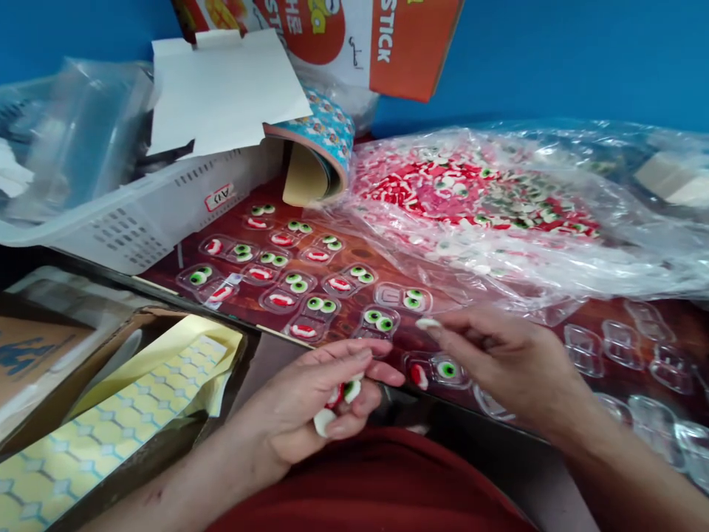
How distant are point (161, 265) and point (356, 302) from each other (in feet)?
0.876

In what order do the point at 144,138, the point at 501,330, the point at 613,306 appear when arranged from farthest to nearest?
the point at 613,306 → the point at 144,138 → the point at 501,330

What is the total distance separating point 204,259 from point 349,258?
0.657ft

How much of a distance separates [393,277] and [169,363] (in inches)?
20.52

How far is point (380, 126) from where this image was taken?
0.526 meters

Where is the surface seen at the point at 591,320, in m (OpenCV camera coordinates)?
(0.336, 0.104, 0.365)

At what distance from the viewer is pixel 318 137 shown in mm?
298

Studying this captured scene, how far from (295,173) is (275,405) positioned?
0.443 metres

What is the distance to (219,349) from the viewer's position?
0.447 meters

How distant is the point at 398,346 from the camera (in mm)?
279

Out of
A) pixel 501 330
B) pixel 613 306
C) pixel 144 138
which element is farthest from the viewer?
pixel 613 306

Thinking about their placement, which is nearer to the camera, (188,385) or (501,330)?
(501,330)

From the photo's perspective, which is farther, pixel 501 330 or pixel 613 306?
pixel 613 306

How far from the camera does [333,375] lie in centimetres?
17.4

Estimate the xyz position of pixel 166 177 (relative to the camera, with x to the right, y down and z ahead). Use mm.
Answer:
(-177, -111, 203)

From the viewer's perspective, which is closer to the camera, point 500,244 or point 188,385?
point 500,244

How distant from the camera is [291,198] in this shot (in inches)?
14.97

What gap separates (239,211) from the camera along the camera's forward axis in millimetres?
358

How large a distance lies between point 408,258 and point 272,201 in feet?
0.825

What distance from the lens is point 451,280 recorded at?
0.334 meters

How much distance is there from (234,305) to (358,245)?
0.206 metres

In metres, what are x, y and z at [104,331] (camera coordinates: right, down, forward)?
(-0.651, 0.228, 0.551)

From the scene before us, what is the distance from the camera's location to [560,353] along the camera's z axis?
6.24 inches
